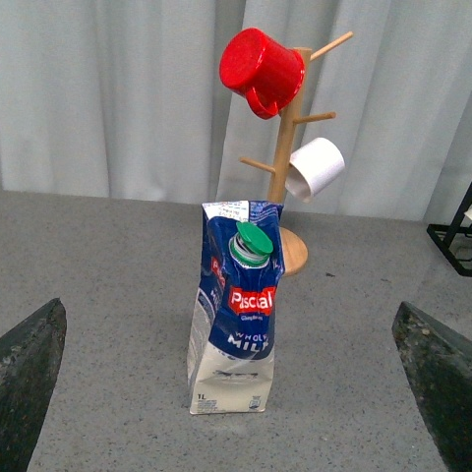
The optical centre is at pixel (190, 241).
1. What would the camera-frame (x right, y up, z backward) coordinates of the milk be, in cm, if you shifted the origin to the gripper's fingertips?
(2.2, -3.3, -18.3)
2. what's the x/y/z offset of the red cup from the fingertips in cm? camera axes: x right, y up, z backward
(6.3, 19.5, -30.1)
